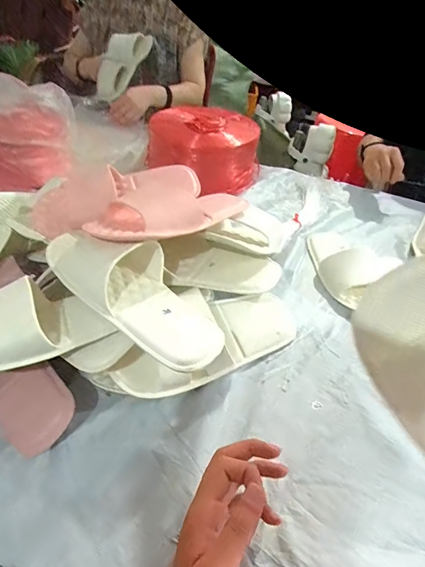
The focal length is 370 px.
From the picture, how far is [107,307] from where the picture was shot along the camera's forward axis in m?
0.406

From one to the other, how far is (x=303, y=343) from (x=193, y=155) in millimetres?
540

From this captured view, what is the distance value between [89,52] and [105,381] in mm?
1321

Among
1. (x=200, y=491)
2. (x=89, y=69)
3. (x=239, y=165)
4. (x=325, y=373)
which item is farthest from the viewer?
(x=89, y=69)

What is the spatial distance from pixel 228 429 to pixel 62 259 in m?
0.275

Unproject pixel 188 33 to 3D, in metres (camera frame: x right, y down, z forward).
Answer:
(-0.080, -0.828, 1.231)

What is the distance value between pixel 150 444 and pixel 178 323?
0.452 ft

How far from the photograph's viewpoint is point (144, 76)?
48.66 inches

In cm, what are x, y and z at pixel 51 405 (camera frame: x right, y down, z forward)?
(-18.3, 13.8, 42.3)

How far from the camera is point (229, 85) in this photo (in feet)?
7.780

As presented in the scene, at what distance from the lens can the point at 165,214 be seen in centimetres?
45.4

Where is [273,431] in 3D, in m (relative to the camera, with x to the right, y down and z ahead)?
(0.072, 0.175, 0.440)

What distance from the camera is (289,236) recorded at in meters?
0.762

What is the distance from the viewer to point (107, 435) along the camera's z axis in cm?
42.1

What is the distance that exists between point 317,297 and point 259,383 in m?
0.213

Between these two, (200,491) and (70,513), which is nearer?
(200,491)

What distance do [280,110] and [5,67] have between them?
5.041ft

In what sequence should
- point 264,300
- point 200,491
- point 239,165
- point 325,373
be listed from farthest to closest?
point 239,165 → point 264,300 → point 325,373 → point 200,491

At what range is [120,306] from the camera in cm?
41.4

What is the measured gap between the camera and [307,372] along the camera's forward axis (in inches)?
19.96

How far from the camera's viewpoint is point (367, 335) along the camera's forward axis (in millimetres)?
305

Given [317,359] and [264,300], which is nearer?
[317,359]

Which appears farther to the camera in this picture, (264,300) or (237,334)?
(264,300)
